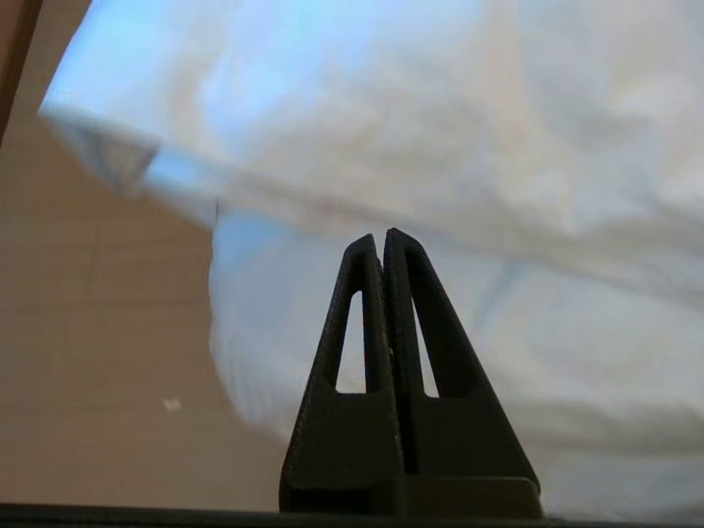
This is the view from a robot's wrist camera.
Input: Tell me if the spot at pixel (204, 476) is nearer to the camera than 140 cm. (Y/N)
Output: Y.
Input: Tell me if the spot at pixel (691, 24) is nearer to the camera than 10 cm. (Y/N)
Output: N.
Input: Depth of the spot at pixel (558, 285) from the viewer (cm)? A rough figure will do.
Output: 27 cm.
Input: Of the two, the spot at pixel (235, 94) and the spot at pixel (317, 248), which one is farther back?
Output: The spot at pixel (317, 248).
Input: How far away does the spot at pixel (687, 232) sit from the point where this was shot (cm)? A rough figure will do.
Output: 24 cm.
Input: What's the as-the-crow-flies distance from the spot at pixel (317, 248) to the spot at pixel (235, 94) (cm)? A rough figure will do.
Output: 11 cm.
